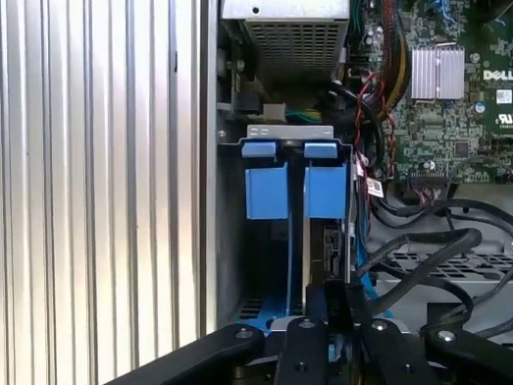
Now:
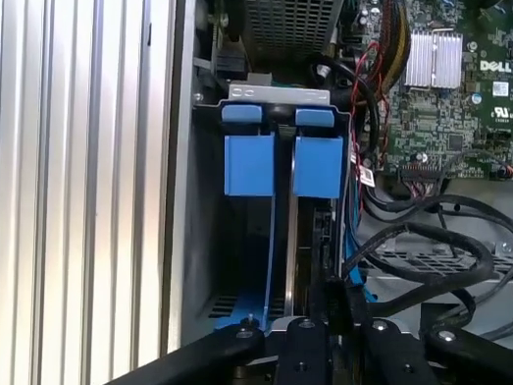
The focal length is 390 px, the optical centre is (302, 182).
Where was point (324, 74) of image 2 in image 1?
[334, 94]
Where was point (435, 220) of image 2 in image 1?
[443, 224]
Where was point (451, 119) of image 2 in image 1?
[457, 127]
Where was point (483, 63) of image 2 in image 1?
[486, 73]
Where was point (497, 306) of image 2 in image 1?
[498, 305]
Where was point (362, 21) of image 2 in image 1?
[368, 41]
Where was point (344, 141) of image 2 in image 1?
[348, 168]
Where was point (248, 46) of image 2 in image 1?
[263, 77]
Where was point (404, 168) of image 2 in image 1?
[413, 176]
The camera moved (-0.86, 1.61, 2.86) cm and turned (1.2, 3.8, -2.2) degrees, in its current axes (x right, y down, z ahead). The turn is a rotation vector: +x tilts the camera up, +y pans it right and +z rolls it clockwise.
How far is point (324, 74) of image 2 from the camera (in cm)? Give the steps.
Match in image 1: (334, 94)
Lens distortion: small
Without the rotation = (334, 94) rotated by (-1.2, -3.8, 2.2) degrees = (311, 104)
Parallax in y = 104 - 74 = 30 px
Pixels from centre = 104 - 182 = -78 px
Depth = (focal length * move down - pixels from centre * move ahead) / parallax = (390 * 1.61 - (-78) * 2.86) / 30 = (627.9 - (-223.08)) / 30 = 850.98 / 30 = 28.4 cm
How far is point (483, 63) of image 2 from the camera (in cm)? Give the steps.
Match in image 1: (486, 73)
Lens distortion: small
Without the rotation = (486, 73) rotated by (-1.2, -3.8, 2.2) degrees = (458, 91)
Parallax in y = 91 - 63 = 28 px
Pixels from centre = 91 - 182 = -91 px
Depth = (focal length * move down - pixels from centre * move ahead) / parallax = (390 * 1.61 - (-91) * 2.86) / 28 = (627.9 - (-260.26)) / 28 = 888.16 / 28 = 31.7 cm
